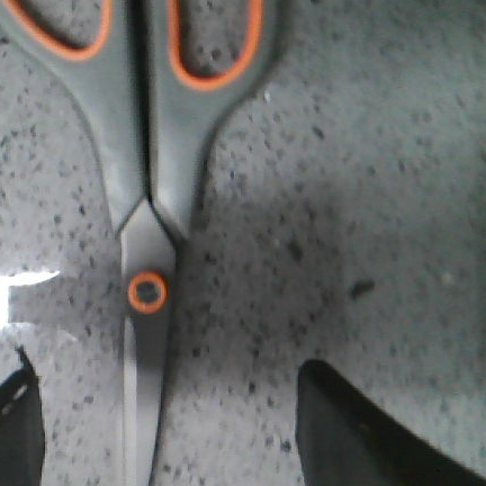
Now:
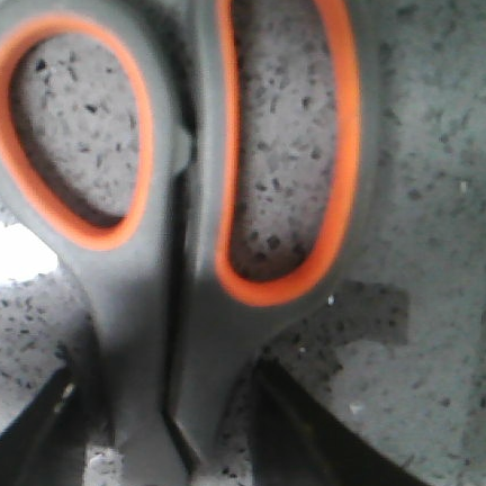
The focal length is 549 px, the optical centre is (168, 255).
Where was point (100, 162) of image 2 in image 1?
[74, 5]
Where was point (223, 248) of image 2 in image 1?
[173, 46]
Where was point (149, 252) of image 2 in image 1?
[118, 58]
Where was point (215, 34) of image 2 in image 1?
out of view
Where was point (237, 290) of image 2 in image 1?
[190, 80]
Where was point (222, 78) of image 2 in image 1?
out of view
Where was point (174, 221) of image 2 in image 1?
[135, 35]
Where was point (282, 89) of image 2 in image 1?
out of view
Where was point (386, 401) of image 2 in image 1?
[325, 174]
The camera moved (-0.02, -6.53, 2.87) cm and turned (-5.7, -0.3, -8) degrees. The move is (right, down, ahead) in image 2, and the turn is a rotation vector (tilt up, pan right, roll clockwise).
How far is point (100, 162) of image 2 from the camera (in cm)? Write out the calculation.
Same point in image 1: (74, 5)
Lens distortion: small
With the camera's turn undone = (74, 5) rotated by (5.7, 0.3, 8) degrees = (113, -75)
Disparity in y = -75 − 162 = -237 px
Pixels from centre = -75 − 255 = -330 px
Depth = (focal length × move down − pixels from centre × move ahead) / disparity = (549 × (-6.53) − (-330) × 2.87) / (-237) = (-3584.97 − (-947.1)) / (-237) = -2637.87 / (-237) = 11.1 cm
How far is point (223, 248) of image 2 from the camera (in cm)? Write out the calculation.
Same point in image 1: (173, 46)
Lens distortion: small
With the camera's turn undone = (173, 46) rotated by (5.7, 0.3, 8) degrees = (210, -16)
Disparity in y = -16 − 248 = -264 px
Pixels from centre = -16 − 255 = -271 px
Depth = (focal length × move down − pixels from centre × move ahead) / disparity = (549 × (-6.53) − (-271) × 2.87) / (-264) = (-3584.97 − (-777.77)) / (-264) = -2807.2 / (-264) = 10.6 cm
